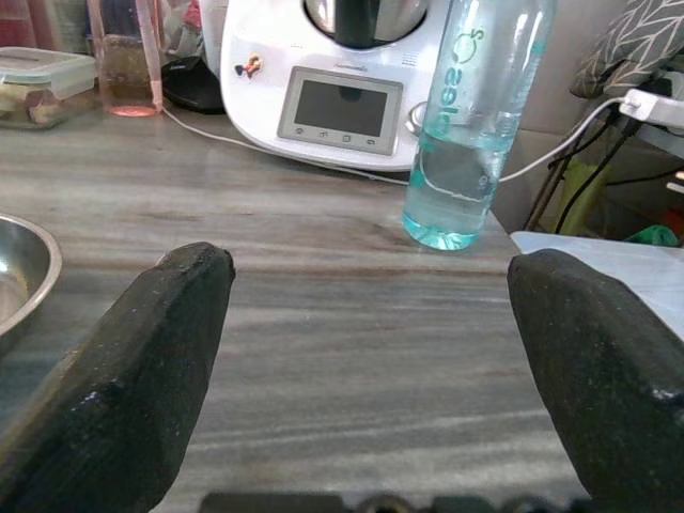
camera-to-pixel (233, 143) distance - 50.2 cm
pixel (325, 486) depth - 16.0 cm
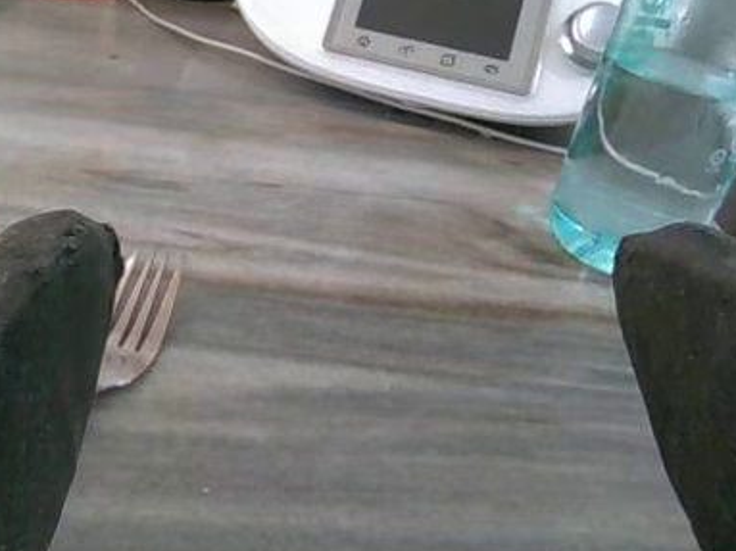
camera-to-pixel (706, 484) distance - 8.3 cm
pixel (147, 173) depth - 33.4 cm
